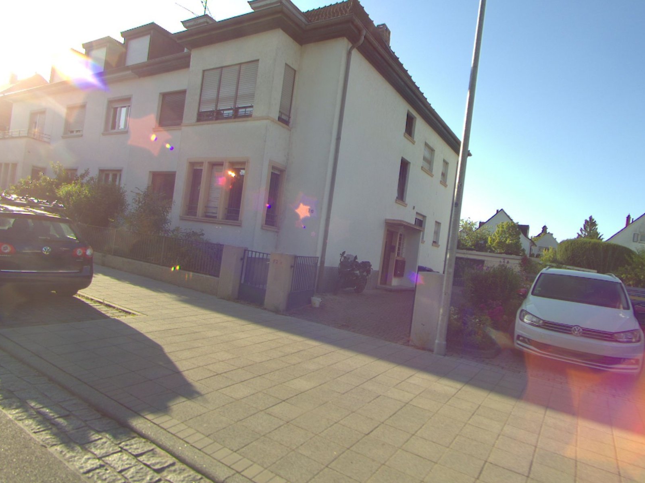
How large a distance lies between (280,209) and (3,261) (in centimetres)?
728

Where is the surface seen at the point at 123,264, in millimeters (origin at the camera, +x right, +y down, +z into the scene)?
(-5524, 620, 11350)

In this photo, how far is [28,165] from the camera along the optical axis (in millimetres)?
20427

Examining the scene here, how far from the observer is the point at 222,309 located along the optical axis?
7.88 metres

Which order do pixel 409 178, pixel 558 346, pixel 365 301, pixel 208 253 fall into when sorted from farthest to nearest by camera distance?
pixel 409 178 > pixel 365 301 > pixel 208 253 > pixel 558 346

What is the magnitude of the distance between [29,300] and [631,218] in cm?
7416

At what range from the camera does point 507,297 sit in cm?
790

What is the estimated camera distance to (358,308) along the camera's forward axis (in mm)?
9952

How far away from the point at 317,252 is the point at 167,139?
328 inches

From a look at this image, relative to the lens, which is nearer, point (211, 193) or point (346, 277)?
point (346, 277)

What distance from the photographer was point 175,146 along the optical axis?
15.4 metres

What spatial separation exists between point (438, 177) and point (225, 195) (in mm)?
11115

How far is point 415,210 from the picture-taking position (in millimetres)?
17184

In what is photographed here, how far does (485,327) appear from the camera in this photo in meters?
6.55

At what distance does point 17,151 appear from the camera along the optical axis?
21084 mm

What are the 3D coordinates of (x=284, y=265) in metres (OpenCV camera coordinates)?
(-0.78, 0.48, 8.19)

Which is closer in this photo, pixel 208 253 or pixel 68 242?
pixel 68 242

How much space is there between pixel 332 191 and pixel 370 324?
473 cm

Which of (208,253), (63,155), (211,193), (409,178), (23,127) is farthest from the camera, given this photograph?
(23,127)

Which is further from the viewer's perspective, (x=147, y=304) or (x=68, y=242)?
(x=147, y=304)

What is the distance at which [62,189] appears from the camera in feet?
46.3

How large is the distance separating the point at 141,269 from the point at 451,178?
624 inches

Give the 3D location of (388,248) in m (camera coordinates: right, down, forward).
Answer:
(2.63, 0.27, 15.77)
